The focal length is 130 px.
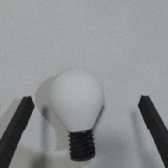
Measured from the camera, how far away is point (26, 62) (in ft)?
0.522

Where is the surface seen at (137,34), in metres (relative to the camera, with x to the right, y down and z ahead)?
(0.084, -0.078, 0.198)

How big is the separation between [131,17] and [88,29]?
7.8 cm

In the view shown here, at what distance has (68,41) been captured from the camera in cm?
17.5

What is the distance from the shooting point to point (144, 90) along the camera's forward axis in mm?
181

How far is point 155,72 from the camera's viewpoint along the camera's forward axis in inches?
7.51

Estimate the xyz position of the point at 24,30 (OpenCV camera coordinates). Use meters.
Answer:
(-0.077, -0.070, 0.167)

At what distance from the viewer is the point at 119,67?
181mm

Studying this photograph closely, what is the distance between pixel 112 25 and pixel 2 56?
15.7 cm

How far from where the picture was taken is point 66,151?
148mm

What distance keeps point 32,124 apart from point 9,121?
0.082 feet

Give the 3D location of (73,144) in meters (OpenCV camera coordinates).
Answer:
(-0.010, 0.057, 0.118)

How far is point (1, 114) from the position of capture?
143mm

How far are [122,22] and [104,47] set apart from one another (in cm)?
5.6

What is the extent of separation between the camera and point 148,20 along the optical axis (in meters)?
0.208

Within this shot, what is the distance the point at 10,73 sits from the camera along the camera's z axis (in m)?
0.153

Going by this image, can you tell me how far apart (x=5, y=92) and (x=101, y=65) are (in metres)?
0.125
